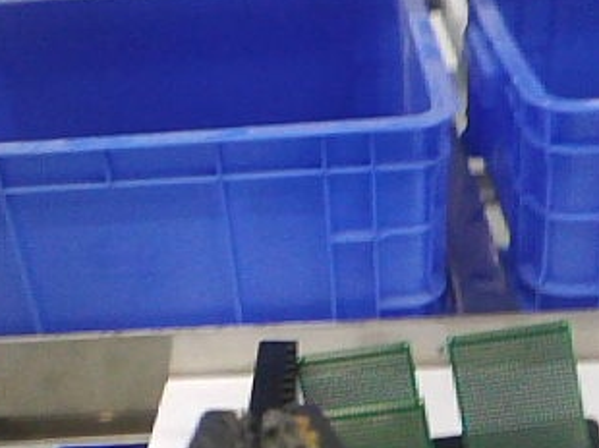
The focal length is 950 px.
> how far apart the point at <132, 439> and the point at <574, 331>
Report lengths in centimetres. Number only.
31.4
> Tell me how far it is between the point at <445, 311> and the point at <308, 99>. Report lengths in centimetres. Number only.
30.4
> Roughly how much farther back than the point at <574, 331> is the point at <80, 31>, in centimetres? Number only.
22.3
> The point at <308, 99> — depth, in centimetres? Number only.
87.1
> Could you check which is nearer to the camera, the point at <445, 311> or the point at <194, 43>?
point at <445, 311>
